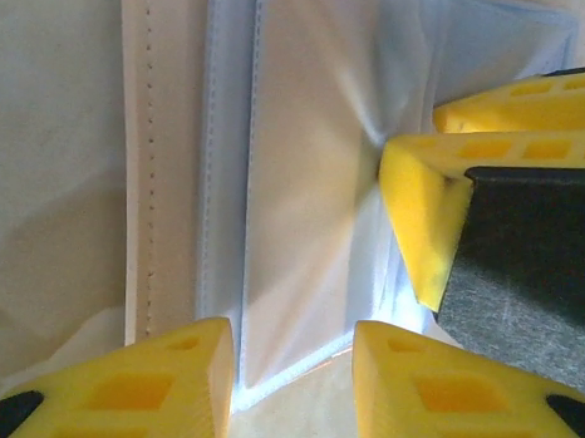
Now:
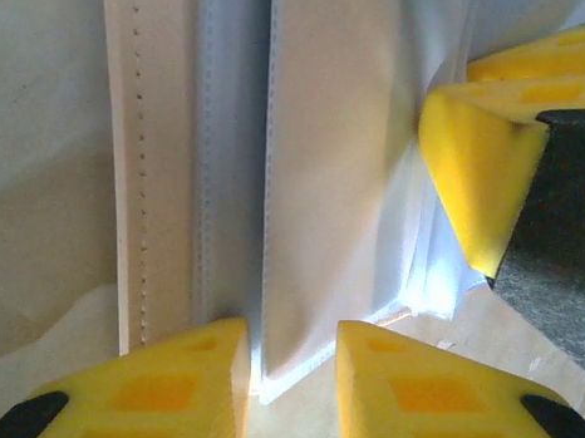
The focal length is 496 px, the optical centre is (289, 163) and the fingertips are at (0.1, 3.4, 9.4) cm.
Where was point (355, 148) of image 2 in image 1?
[329, 186]
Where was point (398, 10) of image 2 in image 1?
[368, 66]
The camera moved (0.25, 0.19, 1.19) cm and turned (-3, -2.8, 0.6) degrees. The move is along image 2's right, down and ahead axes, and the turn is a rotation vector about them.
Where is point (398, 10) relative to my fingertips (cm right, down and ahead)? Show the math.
Same point in image 1: (368, 66)
Lens distortion: small
Corrected for the turn = (368, 66) rotated by (3, 2.8, -0.6) degrees = (393, 37)
Disparity in y = 37 - 10 = 27 px
Pixels from centre = 37 - 163 = -126 px
Depth = (focal length * move down - pixels from centre * move ahead) / disparity = (496 * 0.19 - (-126) * 1.19) / 27 = (94.24 - (-149.94)) / 27 = 244.18 / 27 = 9.0 cm
Right of the camera = (x - centre x) * depth / focal length = (398 - 289) * 9.0 / 496 = 2.0 cm
Down from the camera = (y - centre y) * depth / focal length = (10 - 163) * 9.0 / 496 = -2.8 cm
Offset = (right, down, depth) - fingertips = (2.0, -2.8, 9.0) - (0.1, 3.4, 9.4) = (1.9, -6.2, -0.4) cm
Would closing now pinch that exact spot? no
